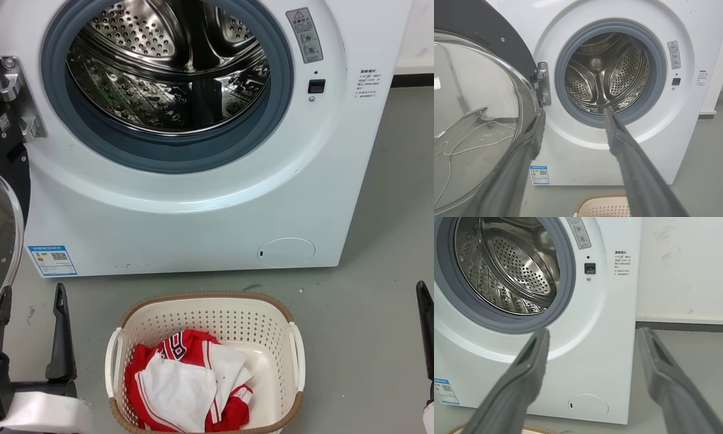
* **closer to camera (the machine at (592, 352) vs the surface at (470, 284)):** The machine at (592, 352)
* **less depth (the surface at (698, 311) vs the surface at (675, 418)):** The surface at (675, 418)
* **distance camera to the surface at (579, 297):** 50 centimetres
* **the surface at (525, 258) z distance from camera:** 88 centimetres
* **the surface at (707, 314) depth:** 106 centimetres
* **camera depth of the surface at (468, 286):** 62 centimetres
* **dist the surface at (525, 258) to the machine at (592, 352):** 52 centimetres
